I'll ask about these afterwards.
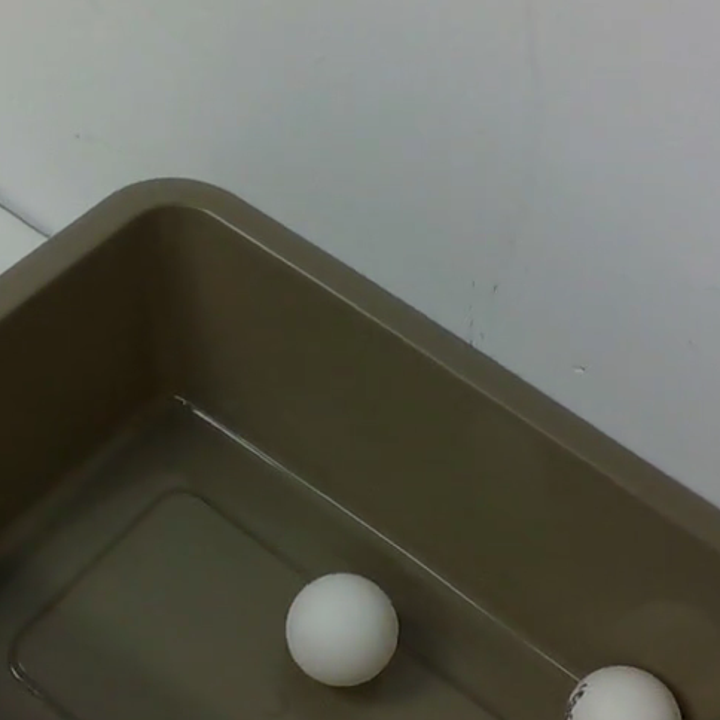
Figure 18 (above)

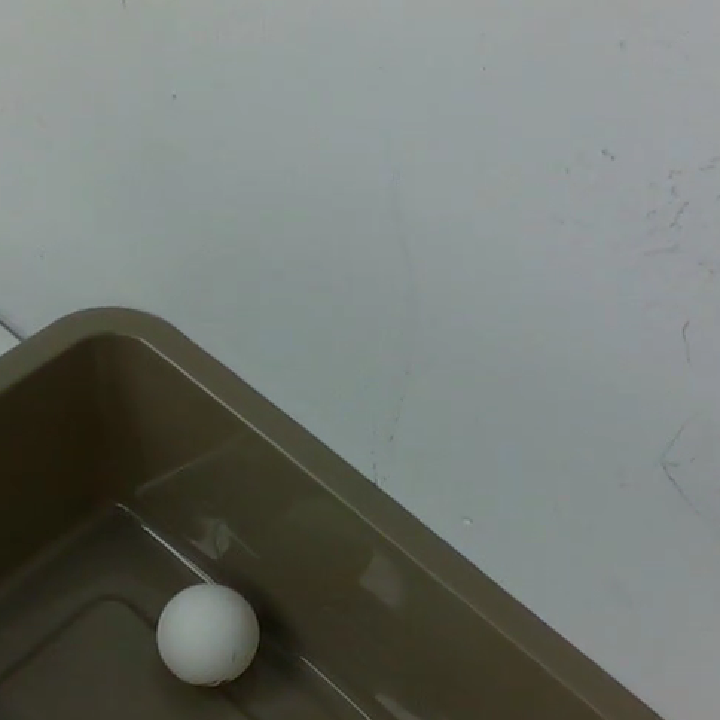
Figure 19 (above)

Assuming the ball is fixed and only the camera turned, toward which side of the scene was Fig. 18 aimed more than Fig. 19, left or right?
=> Left
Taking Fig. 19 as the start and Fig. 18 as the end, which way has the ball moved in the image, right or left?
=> Right
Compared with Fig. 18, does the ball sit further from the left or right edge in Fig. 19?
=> Right
